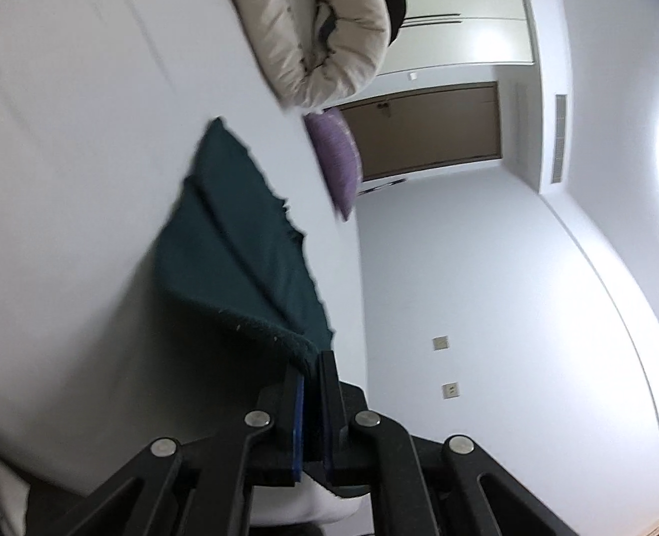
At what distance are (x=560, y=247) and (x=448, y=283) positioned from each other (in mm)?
1055

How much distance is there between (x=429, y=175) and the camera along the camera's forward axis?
10.209 ft

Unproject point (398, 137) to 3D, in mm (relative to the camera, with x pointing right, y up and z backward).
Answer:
(718, 1330, -2886)

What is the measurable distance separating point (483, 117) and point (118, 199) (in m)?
3.34

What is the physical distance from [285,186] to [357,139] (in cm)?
260.7

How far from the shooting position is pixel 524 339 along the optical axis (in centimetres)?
158.7

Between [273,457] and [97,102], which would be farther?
[97,102]

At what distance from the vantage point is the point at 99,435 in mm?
140

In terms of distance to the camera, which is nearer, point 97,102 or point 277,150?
point 97,102

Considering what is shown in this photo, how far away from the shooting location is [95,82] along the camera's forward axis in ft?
0.56

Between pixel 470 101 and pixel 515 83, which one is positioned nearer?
pixel 515 83

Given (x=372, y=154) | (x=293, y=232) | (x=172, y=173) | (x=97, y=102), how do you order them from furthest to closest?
(x=372, y=154), (x=293, y=232), (x=172, y=173), (x=97, y=102)

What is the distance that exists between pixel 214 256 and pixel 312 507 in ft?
1.56

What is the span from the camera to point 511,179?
2.67 meters

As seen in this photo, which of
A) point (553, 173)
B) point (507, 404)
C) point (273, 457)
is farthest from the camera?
point (553, 173)

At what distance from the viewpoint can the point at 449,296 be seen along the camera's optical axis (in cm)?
200.4

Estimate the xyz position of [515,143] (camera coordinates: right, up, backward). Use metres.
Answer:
(1.993, 1.319, -2.625)

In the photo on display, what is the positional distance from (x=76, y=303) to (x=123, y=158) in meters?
0.13

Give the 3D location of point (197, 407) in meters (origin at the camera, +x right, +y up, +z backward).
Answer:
(-0.124, -0.133, -0.251)

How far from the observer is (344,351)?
0.85 m

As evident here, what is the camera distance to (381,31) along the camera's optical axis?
58.3 centimetres

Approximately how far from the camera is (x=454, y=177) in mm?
2958

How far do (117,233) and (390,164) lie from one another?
3209mm
